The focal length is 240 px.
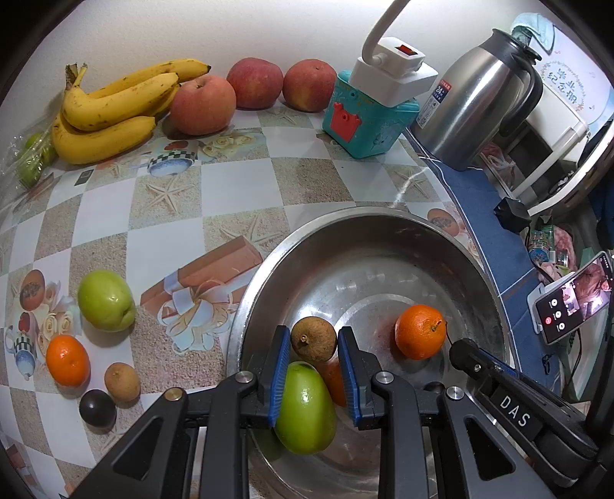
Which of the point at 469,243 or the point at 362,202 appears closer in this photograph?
the point at 362,202

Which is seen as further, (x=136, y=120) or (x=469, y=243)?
(x=469, y=243)

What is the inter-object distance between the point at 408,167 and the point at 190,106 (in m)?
0.264

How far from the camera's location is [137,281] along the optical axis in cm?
13.6

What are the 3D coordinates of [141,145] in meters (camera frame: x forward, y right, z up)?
(0.183, -0.188, 0.139)

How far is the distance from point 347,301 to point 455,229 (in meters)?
0.176

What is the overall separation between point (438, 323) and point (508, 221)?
11.78 inches

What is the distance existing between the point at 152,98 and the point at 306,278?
0.244 m

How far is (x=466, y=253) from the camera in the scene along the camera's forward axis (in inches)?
7.17

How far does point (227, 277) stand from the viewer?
0.514 ft

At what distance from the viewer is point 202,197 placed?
6.88 inches

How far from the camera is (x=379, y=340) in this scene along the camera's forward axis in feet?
0.547

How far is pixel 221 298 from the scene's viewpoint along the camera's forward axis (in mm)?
150

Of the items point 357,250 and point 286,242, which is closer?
point 286,242

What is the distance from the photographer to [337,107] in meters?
0.209

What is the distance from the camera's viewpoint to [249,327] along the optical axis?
0.394 ft

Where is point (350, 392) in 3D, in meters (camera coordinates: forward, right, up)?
(0.075, 0.014, -0.044)

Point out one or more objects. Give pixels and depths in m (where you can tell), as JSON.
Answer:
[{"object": "small brown fruit", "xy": [121, 382]}, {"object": "wide stainless steel bowl", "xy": [383, 226], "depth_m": 0.177}, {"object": "steel kettle", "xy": [476, 111], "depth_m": 0.224}, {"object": "white power strip", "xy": [395, 76], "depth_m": 0.134}, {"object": "green oval fruit", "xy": [304, 408], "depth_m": 0.107}, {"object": "round brown rough-skinned fruit", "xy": [312, 340], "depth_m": 0.117}]
